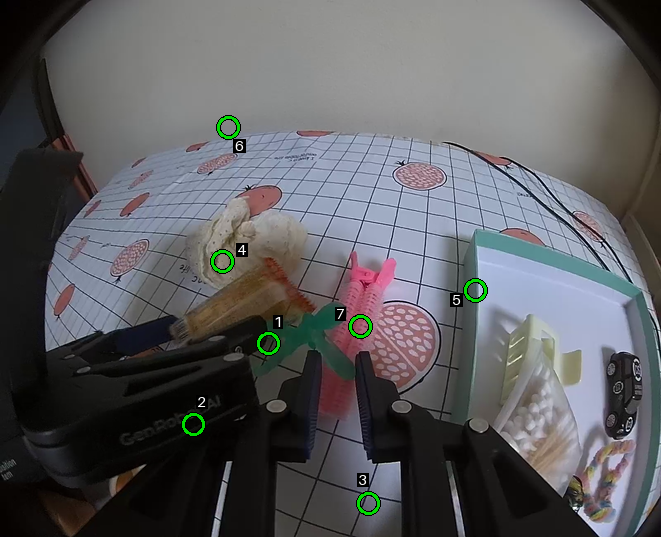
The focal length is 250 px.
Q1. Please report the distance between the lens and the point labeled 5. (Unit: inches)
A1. Approx. 5 inches.

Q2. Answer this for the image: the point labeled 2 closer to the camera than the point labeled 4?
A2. Yep.

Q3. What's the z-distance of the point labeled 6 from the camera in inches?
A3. Approx. 17 inches.

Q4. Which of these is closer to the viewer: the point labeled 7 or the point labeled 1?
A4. The point labeled 7.

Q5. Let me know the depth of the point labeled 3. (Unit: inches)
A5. Approx. 4 inches.

